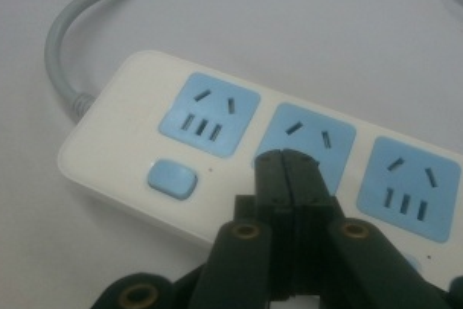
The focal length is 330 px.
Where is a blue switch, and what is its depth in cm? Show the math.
Location: (171, 175)
Endpoints: (150, 168), (193, 188)
Apparent size = √((193 − 150)² + (188 − 168)²) = 47 px
Physical size ≈ 1.9 cm
Depth = focal length × physical size / apparent size = 330 × 1.9 / 47 = 13.3 cm
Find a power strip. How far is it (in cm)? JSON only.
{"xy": [180, 124], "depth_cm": 13.9}
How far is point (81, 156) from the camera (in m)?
0.133
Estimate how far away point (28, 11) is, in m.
0.209
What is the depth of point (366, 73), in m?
0.186
